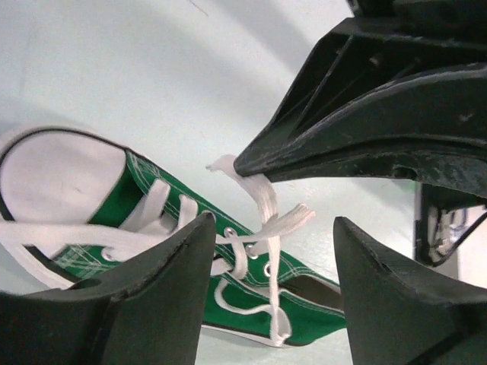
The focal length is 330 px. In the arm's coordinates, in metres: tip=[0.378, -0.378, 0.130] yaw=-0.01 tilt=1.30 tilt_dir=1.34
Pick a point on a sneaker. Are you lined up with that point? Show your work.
Sneaker: pixel (83, 204)
Spot straight below the gripper: (271, 222)
Offset right in the image: about -0.066 m
Offset up in the image: about 0.014 m
Image right, in the arm's axes = (cos(yaw), sin(yaw)) = (cos(-0.01), sin(-0.01)) = (1.000, -0.010)
Image up, in the arm's axes = (-sin(yaw), cos(yaw)) = (0.010, 1.000)
Move = offset right * image right + offset up * image up = -0.066 * (1.000, -0.010) + 0.014 * (0.010, 1.000) = (-0.066, 0.015) m
Target = tip + move = (0.378, -0.378) + (-0.066, 0.015) = (0.312, -0.363) m
Distance to move = sqrt((-0.066)^2 + 0.015^2) = 0.068 m
Lined up (within 0.02 m)? 0.068 >= 0.02, so no
